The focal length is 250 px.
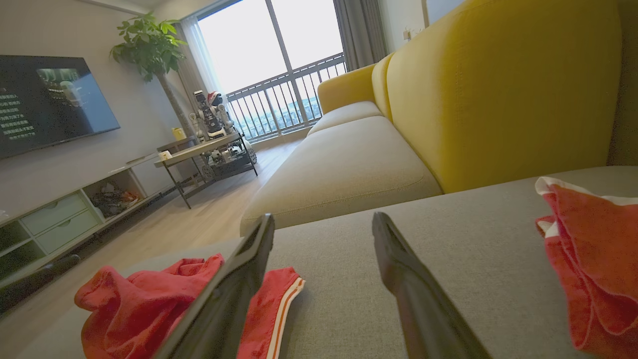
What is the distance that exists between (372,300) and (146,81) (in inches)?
154.81

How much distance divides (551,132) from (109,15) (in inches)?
164.48

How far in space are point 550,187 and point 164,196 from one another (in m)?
3.482

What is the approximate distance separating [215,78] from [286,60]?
1137mm

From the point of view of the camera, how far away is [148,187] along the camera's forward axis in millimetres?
2436

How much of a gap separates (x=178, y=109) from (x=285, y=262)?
3.613m

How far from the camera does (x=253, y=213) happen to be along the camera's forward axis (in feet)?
2.299

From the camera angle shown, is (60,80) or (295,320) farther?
(60,80)

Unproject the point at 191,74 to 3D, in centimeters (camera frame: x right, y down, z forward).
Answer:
(-194.6, -190.3, 369.0)

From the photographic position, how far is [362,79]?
255.1 cm

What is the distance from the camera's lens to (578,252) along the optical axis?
0.174 m

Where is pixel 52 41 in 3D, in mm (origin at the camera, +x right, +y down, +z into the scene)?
(-2470, -1459, 2101)

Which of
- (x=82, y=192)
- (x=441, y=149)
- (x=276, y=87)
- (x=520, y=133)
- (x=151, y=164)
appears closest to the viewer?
(x=520, y=133)

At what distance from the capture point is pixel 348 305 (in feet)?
0.833

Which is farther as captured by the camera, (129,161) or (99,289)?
(129,161)

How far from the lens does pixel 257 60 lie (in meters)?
3.708

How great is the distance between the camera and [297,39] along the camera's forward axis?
3.494 metres

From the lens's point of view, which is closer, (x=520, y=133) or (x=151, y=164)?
(x=520, y=133)

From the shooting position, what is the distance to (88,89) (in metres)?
2.288

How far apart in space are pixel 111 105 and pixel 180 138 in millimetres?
732

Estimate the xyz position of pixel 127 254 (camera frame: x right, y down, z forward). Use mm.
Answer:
(-1333, 383, 1678)

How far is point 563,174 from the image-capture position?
15.80 inches

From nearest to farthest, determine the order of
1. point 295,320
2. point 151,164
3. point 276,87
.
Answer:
point 295,320 → point 151,164 → point 276,87
